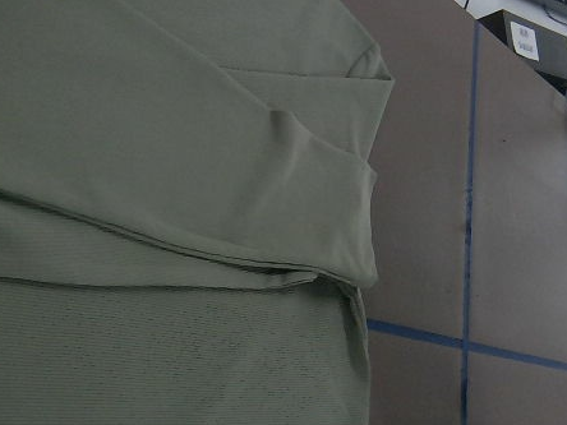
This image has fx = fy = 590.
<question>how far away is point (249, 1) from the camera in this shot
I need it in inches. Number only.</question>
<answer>19.0</answer>
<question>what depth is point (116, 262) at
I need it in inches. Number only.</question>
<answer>14.6</answer>
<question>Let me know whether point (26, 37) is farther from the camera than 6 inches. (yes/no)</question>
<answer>yes</answer>
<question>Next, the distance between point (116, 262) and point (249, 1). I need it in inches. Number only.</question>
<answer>9.5</answer>
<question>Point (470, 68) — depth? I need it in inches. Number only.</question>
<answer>28.1</answer>
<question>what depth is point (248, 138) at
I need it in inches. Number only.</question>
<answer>18.1</answer>
